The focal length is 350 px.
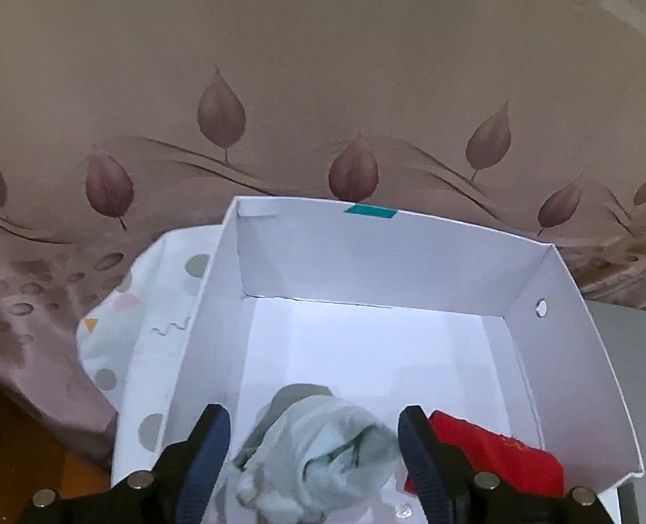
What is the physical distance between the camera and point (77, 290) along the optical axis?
0.406m

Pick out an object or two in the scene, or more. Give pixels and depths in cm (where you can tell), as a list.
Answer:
- pale grey-green garment [319, 464]
- red garment [501, 458]: 19.2 cm
- white box [581, 356]: 22.6 cm

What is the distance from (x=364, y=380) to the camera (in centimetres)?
28.6

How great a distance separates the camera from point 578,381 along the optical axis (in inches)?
8.75

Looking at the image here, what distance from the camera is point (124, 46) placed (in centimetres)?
25.1

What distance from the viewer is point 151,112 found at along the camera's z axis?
31.3 cm

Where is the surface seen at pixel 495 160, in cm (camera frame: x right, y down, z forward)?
(20.6, -12.8, 37.6)

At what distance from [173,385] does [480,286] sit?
0.292 m

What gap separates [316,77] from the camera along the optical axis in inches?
12.16

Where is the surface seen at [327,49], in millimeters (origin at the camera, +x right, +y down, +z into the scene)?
(6, -202, 287)

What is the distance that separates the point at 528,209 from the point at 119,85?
519mm

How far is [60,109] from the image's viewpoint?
269 millimetres

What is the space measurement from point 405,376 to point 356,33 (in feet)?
1.039

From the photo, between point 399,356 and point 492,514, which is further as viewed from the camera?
point 399,356

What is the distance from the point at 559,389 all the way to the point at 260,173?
0.383m

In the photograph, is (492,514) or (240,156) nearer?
(492,514)

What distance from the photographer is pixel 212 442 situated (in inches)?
3.48

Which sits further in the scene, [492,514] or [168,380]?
[168,380]
